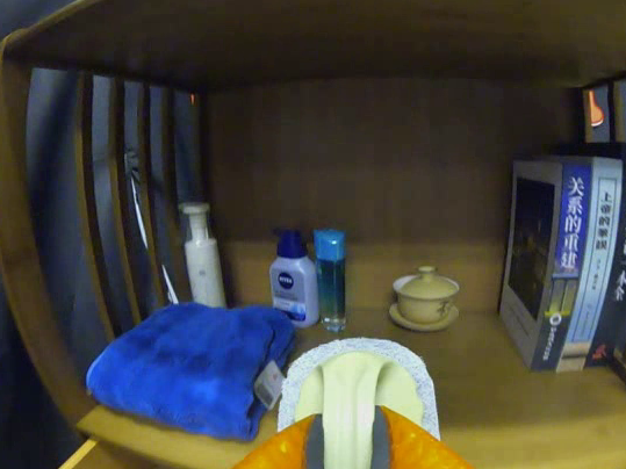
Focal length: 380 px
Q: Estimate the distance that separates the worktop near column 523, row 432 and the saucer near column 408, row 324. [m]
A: 0.235 m
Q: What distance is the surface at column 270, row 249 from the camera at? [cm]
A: 55.0 cm
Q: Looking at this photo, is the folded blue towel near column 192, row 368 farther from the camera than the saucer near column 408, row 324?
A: no
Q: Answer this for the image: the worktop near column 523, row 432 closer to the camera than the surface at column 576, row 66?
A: yes
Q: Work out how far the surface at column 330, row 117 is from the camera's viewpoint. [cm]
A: 49.2 cm
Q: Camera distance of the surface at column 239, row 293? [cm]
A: 57.6 cm
